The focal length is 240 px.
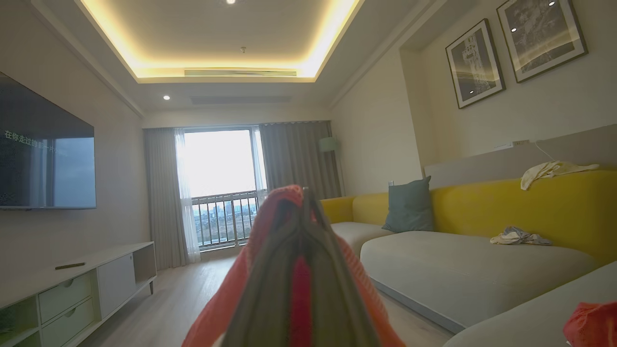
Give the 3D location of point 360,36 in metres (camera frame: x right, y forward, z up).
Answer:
(0.571, 2.509, 1.390)

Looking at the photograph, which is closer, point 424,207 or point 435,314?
point 435,314

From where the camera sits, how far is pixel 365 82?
3.042 m

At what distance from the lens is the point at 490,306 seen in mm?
830

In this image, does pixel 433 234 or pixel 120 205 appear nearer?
pixel 433 234

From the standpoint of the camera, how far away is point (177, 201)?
312.1cm

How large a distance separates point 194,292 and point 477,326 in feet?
7.238

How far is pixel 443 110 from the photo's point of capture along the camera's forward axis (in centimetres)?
231.3

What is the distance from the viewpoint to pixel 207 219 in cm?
339.3

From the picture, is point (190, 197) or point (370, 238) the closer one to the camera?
point (370, 238)

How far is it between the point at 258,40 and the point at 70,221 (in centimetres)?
233.6

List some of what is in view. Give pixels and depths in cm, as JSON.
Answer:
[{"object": "glazed balcony door", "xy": [220, 163], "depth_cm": 353.7}, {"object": "wall-mounted television", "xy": [45, 159], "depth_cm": 133.5}, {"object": "blue-grey cushion", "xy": [409, 204], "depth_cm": 185.6}, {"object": "long sofa", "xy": [482, 270], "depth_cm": 91.2}, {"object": "recessed ceiling", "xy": [222, 34], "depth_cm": 243.7}]

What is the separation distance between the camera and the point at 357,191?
345.8cm

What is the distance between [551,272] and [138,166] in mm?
3666

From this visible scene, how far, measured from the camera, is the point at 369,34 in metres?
2.493

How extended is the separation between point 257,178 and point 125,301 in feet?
7.428

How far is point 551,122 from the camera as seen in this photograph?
150.9cm

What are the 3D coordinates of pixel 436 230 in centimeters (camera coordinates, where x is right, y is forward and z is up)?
(95.7, 172.6, -47.4)
